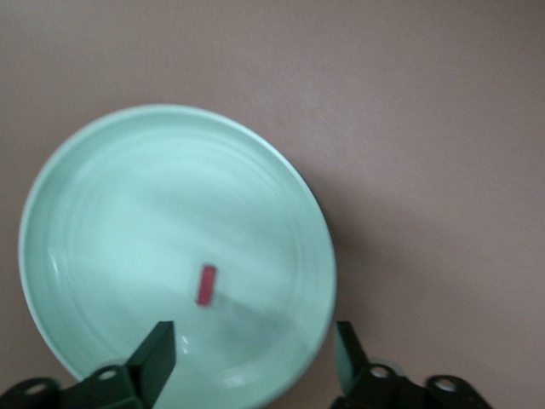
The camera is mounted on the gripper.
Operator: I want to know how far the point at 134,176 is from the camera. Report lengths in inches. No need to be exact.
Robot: Depth: 8 in.
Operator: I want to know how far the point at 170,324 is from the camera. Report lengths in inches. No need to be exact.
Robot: Depth: 6 in.
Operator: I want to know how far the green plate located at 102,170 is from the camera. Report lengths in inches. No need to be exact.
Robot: Depth: 8 in.
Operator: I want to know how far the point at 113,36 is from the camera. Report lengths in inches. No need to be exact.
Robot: Depth: 8 in.
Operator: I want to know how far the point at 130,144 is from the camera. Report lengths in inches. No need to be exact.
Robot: Depth: 8 in.
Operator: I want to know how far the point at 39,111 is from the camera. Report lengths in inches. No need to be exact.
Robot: Depth: 9 in.
